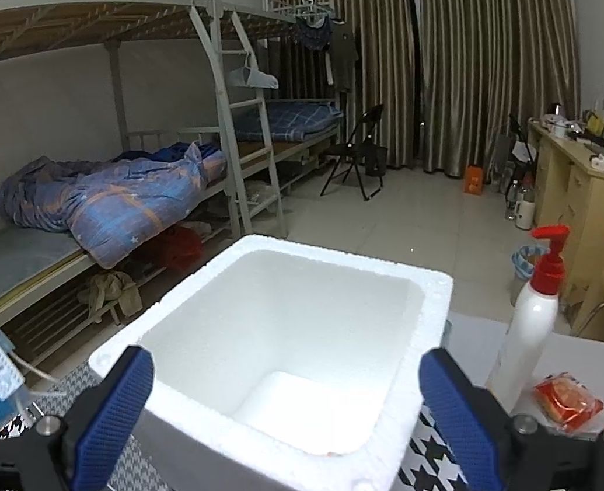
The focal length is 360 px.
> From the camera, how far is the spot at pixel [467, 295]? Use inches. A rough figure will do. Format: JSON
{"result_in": 66}
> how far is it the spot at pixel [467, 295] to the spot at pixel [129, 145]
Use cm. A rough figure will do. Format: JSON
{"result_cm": 244}
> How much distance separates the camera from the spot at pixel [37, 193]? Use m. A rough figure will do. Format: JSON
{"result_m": 1.44}
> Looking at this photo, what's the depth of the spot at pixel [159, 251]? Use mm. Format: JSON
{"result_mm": 1801}
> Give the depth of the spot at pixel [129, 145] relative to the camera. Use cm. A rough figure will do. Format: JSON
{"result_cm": 235}
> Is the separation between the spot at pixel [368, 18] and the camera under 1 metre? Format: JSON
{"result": false}
